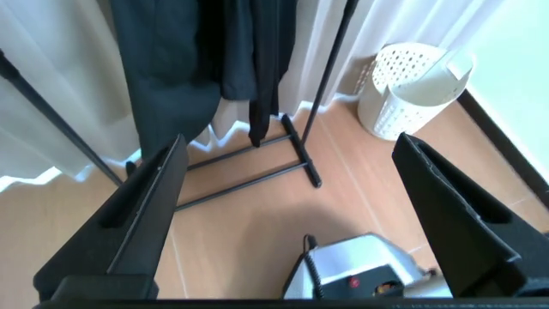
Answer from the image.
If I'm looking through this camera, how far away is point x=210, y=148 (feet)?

4.3 feet.

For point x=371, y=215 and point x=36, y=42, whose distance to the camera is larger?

Point x=371, y=215.

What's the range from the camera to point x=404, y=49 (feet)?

4.3 feet.

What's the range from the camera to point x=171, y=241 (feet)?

3.7 feet.

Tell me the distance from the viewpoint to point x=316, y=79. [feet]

4.2 feet.

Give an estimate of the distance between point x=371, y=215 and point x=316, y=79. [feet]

2.1 feet.

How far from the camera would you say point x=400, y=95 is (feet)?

5.0 feet.

